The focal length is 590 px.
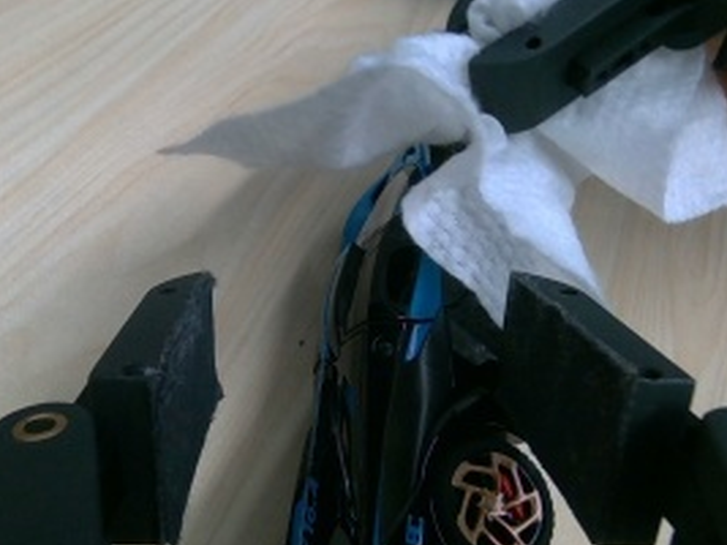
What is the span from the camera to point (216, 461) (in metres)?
0.15

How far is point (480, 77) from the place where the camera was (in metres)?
0.12

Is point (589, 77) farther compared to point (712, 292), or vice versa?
point (712, 292)

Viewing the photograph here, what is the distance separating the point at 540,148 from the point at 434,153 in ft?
0.11

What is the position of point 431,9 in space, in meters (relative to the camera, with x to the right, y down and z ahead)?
(0.031, -0.124, 0.283)

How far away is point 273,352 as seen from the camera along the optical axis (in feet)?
0.55

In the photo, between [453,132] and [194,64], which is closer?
[453,132]

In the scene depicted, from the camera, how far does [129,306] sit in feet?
0.52

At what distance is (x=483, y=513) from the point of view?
0.10 m

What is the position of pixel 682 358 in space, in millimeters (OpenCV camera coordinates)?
(115, 31, 225)

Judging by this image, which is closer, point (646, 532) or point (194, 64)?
point (646, 532)

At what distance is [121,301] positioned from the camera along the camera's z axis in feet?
0.52

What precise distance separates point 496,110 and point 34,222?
0.13 meters

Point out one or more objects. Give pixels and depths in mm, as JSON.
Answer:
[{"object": "toy car", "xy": [398, 412], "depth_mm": 100}]

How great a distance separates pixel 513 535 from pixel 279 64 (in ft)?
0.62

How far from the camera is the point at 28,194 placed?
16.5 cm

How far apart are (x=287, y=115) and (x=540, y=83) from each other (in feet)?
0.18

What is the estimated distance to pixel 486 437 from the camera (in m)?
0.10
